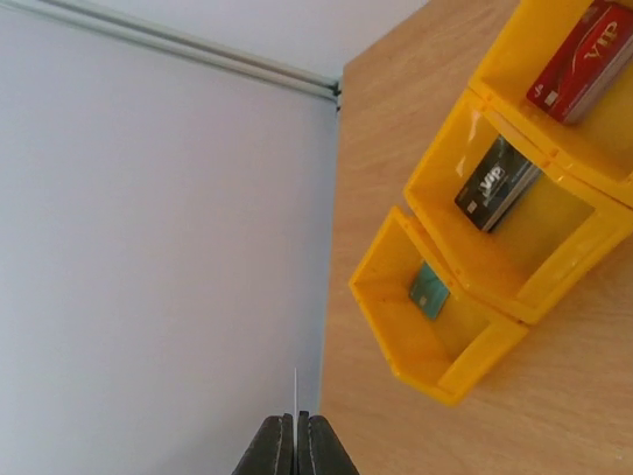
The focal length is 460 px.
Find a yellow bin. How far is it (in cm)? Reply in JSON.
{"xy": [442, 355], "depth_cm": 50.4}
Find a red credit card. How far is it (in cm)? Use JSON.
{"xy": [611, 32], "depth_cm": 35.9}
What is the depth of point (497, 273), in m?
0.419
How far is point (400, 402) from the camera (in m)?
0.575
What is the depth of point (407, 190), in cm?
47.6
